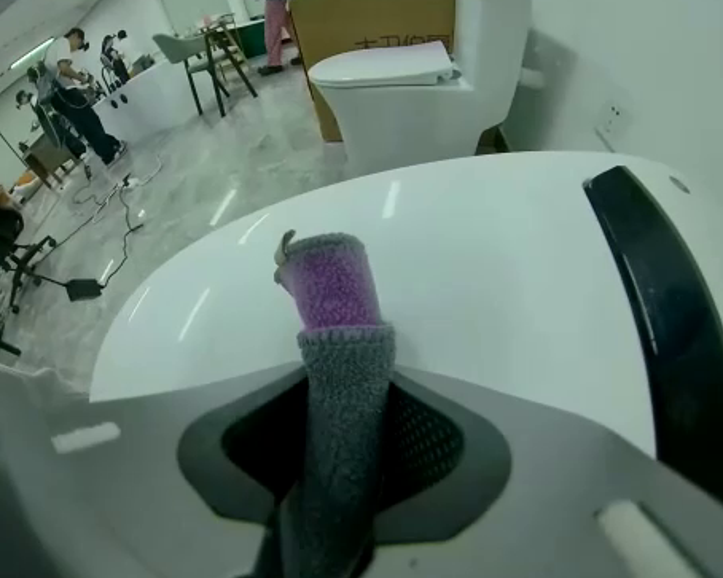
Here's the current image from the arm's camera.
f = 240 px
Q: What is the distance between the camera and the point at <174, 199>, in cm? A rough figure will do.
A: 99 centimetres
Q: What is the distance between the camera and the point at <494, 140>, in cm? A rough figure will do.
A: 87 centimetres
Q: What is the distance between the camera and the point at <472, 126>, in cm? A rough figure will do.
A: 53 centimetres
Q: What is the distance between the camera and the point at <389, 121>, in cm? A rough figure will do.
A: 57 centimetres
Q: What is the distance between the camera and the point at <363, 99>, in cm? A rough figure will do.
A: 51 centimetres
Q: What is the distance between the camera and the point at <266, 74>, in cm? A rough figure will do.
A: 185 centimetres
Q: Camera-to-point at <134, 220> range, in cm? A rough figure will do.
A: 97 centimetres
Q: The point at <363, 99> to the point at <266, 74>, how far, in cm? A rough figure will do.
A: 247 centimetres
